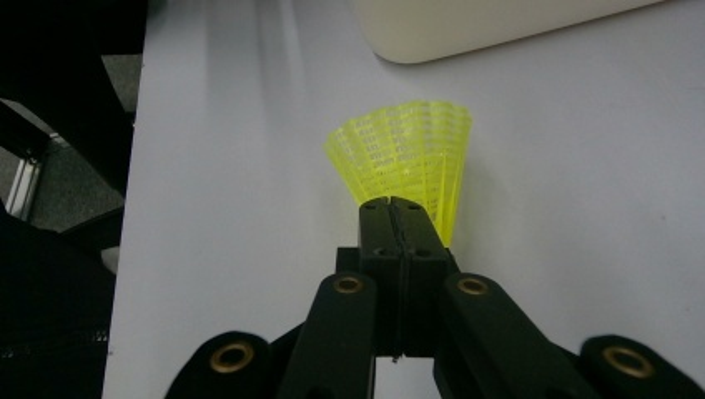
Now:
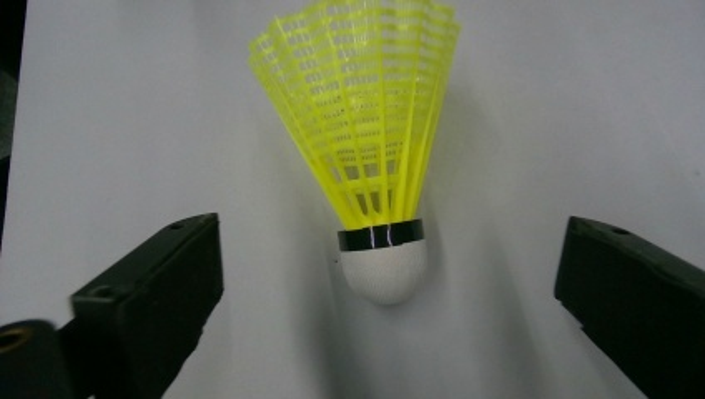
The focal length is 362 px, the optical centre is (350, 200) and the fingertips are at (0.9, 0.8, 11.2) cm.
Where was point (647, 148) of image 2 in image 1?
[622, 200]
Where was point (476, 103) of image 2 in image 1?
[487, 171]
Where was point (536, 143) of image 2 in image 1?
[535, 199]
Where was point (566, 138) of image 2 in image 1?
[558, 195]
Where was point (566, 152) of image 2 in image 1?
[559, 204]
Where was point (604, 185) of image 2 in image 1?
[591, 228]
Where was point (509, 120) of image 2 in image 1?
[513, 182]
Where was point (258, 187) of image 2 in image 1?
[320, 237]
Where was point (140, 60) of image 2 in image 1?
[226, 146]
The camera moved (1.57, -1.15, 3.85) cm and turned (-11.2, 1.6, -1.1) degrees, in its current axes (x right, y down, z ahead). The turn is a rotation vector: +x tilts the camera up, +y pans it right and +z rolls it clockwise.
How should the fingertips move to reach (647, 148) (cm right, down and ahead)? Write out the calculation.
Same point in image 1: (622, 200)
Lens distortion: small
Without the rotation = (622, 200) rotated by (11.2, -1.6, 1.1) degrees = (612, 134)
Disparity in x = 612 − 647 = -35 px
Pixels from centre = 612 − 350 = 262 px
Depth = (focal length × move right − pixels from centre × move ahead) / disparity = (362 × 1.57 − 262 × 3.85) / (-35) = (568.34 − 1008.7) / (-35) = -440.36 / (-35) = 12.6 cm
Right of the camera = (x − centre x) × depth / focal length = (647 − 350) × 12.6 / 362 = 10.3 cm
Down from the camera = (y − centre y) × depth / focal length = (148 − 200) × 12.6 / 362 = -1.8 cm
From the fingertips = (right, down, depth) − fingertips = (10.3, -1.8, 12.6) − (0.9, 0.8, 11.2) = (9.4, -2.6, 1.4) cm
Between the fingers? no
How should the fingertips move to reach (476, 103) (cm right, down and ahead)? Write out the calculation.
Same point in image 1: (487, 171)
Lens distortion: small
Without the rotation = (487, 171) rotated by (11.2, -1.6, 1.1) degrees = (481, 101)
Disparity in x = 481 − 476 = 5 px, too small to triangulate
Depth ≈ 13.8 cm
Right of the camera = (x − centre x) × depth / focal length = (476 − 350) × 13.8 / 362 = 4.8 cm
Down from the camera = (y − centre y) × depth / focal length = (103 − 200) × 13.8 / 362 = -3.7 cm
From the fingertips = (right, down, depth) − fingertips = (4.8, -3.7, 13.8) − (0.9, 0.8, 11.2) = (3.9, -4.5, 2.6) cm
Between the fingers? no
